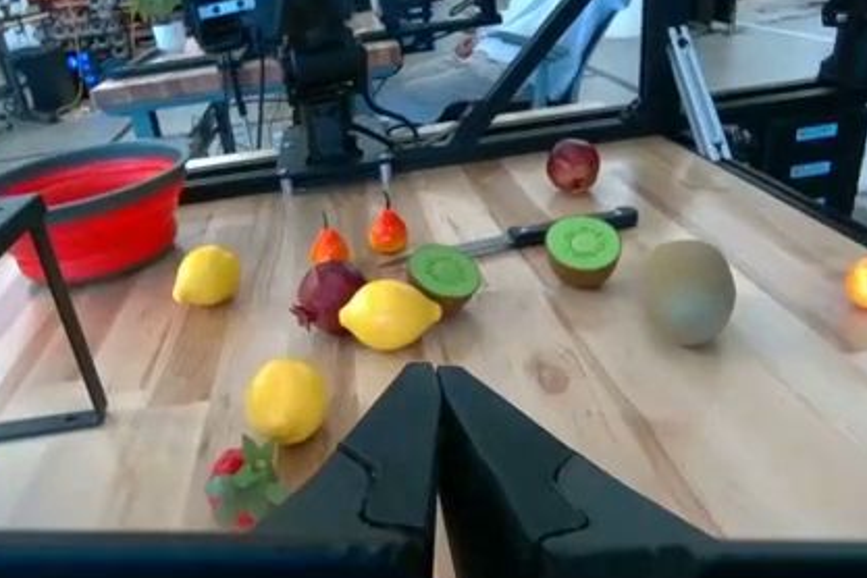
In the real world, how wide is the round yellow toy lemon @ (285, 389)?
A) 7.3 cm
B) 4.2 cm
B
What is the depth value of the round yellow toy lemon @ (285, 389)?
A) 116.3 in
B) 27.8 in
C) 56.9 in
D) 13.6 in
D
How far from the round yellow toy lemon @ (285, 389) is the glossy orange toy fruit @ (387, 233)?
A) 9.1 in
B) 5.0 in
A
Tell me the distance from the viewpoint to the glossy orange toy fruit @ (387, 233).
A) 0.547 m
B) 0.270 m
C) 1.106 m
A
